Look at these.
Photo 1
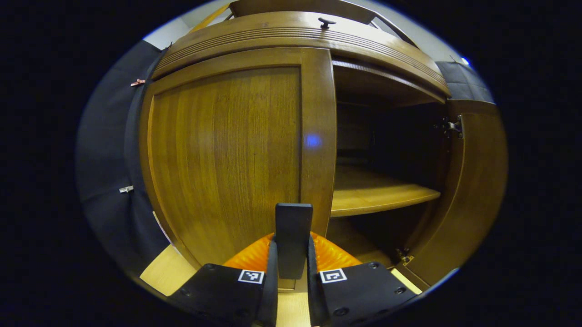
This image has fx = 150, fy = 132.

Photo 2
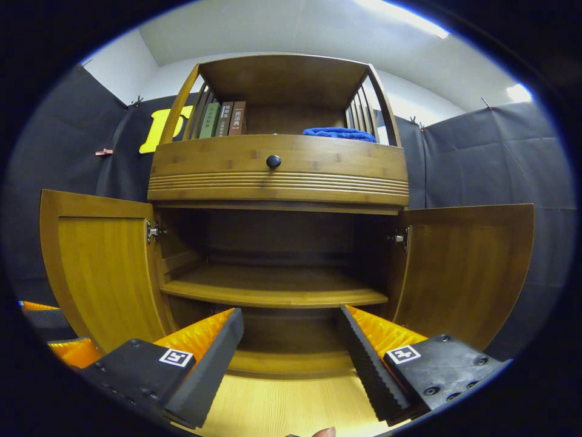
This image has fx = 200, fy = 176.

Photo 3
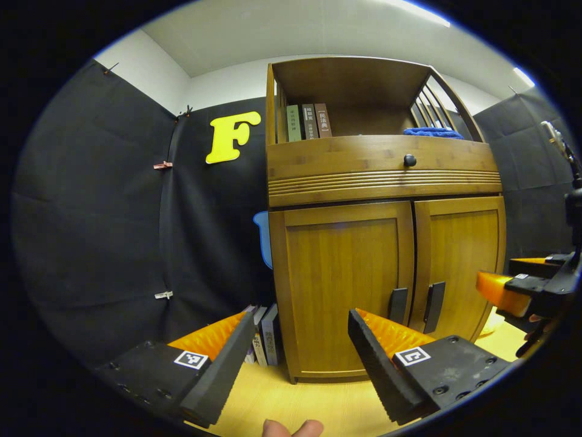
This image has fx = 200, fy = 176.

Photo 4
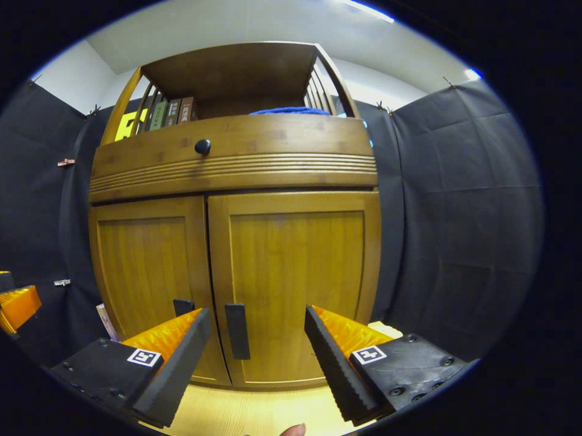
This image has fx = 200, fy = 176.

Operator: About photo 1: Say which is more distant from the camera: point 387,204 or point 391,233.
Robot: Point 391,233.
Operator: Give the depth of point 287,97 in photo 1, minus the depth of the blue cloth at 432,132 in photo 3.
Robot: -0.235 m.
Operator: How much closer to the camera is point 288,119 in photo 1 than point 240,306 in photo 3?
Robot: 0.651 m.
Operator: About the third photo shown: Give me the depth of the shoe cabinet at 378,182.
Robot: 0.319 m.
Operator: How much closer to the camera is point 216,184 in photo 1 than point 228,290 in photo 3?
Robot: 0.642 m.
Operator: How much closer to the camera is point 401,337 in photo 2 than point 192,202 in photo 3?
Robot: 0.744 m.
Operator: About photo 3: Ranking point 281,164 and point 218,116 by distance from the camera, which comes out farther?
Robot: Point 218,116.
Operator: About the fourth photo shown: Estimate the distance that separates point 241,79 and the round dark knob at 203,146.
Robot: 0.543 m.
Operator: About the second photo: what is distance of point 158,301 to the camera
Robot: 0.322 m.
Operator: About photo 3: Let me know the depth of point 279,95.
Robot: 0.502 m.
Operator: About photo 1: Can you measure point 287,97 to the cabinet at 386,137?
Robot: 0.397 m.
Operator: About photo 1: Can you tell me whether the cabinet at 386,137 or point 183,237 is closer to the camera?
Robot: Point 183,237.
